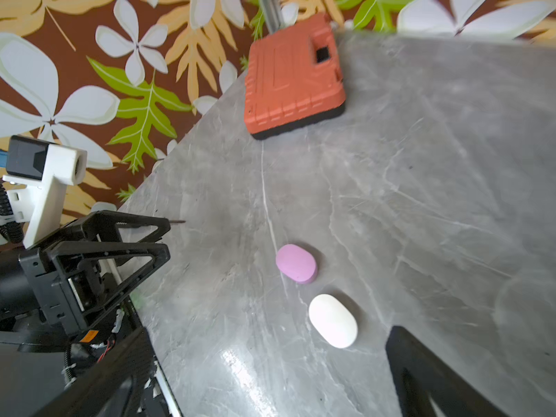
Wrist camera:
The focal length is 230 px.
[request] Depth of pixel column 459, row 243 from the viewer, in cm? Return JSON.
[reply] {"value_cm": 29.1}
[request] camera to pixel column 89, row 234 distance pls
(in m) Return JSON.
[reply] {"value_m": 0.236}
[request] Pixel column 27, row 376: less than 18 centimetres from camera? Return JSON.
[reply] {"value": false}
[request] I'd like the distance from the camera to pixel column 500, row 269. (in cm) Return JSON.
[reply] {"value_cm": 26.7}
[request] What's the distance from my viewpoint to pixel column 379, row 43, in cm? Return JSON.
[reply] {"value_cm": 49.6}
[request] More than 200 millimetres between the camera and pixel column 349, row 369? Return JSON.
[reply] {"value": true}
